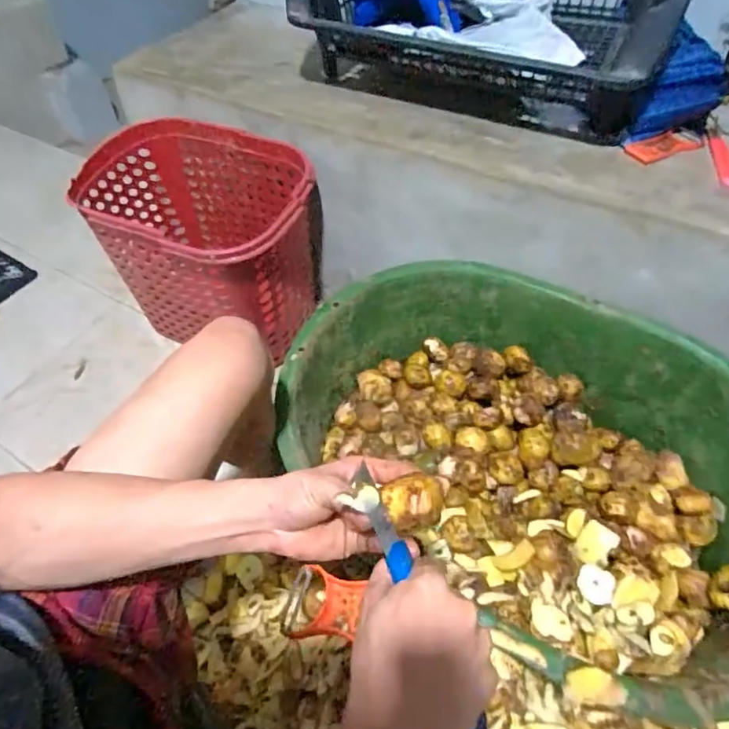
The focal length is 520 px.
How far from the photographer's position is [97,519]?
0.401 metres

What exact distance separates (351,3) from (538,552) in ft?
3.228

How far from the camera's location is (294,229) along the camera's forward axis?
0.921 meters

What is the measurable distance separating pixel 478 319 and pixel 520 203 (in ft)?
0.713

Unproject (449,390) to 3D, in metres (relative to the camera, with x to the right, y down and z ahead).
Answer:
(0.148, 0.042, 0.929)

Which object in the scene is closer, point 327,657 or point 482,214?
point 327,657

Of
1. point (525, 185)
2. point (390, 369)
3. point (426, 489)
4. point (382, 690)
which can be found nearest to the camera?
point (382, 690)

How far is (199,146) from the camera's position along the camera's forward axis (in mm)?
1020

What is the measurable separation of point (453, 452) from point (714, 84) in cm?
75.7

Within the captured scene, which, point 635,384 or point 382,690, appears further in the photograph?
point 635,384

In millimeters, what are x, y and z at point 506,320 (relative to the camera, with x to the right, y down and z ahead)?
(250, -83, 937)

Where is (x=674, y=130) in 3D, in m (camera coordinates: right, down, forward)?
(0.512, -0.392, 0.862)

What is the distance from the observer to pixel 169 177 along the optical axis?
1.089 metres

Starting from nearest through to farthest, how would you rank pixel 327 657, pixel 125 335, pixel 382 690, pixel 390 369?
pixel 382 690 → pixel 327 657 → pixel 390 369 → pixel 125 335

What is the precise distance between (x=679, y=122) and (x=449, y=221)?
40.0 cm

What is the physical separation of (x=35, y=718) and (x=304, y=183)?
2.513 ft

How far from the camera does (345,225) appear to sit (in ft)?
3.381

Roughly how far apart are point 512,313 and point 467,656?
2.214 ft

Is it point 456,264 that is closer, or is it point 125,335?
point 456,264

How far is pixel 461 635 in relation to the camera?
336mm

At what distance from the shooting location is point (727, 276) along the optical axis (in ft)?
2.482

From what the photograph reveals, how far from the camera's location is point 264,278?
2.915 ft

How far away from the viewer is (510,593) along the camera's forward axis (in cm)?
69.7
